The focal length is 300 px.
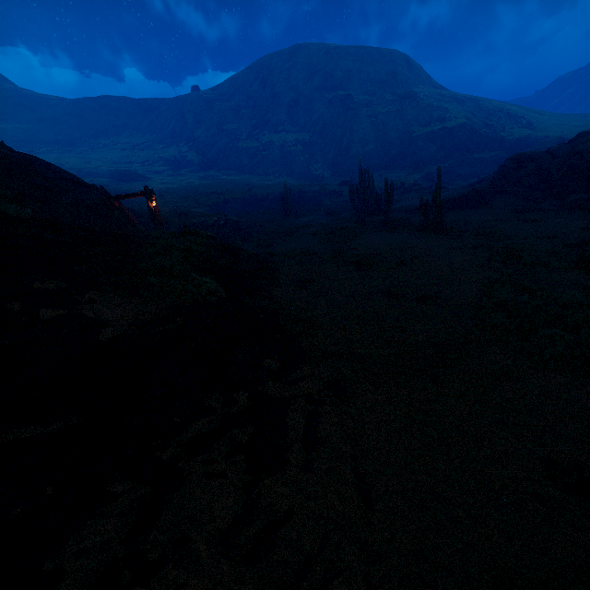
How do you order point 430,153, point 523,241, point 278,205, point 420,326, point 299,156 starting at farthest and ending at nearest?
point 299,156 > point 430,153 > point 278,205 > point 523,241 > point 420,326

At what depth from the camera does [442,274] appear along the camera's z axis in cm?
1204

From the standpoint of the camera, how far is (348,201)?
4203 centimetres

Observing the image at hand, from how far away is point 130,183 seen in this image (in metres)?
56.3

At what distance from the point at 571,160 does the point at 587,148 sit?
1.04 meters

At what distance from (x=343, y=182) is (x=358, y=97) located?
129ft

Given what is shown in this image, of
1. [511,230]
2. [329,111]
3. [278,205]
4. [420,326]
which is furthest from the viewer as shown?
[329,111]

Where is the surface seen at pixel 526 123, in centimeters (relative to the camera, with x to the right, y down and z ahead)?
(4954, -3674, 6303)

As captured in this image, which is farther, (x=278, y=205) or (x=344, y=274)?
(x=278, y=205)

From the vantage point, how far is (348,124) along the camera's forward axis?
212 ft

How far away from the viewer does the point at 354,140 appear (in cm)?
6175

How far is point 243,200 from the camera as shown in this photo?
41.0 m

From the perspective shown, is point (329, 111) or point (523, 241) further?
point (329, 111)

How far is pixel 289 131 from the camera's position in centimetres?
7606

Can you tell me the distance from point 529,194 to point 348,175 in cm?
3738

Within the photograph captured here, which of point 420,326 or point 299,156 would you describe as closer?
point 420,326

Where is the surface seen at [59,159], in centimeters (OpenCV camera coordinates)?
(-5869, -3388, 7350)

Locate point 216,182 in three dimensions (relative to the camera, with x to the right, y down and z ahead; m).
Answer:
(-15.05, -21.38, 56.31)

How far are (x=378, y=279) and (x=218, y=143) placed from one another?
78954 mm

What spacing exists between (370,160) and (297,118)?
33.5m

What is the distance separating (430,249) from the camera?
614 inches

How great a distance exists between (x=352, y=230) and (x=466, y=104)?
70048 millimetres

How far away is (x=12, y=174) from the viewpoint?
11.7m
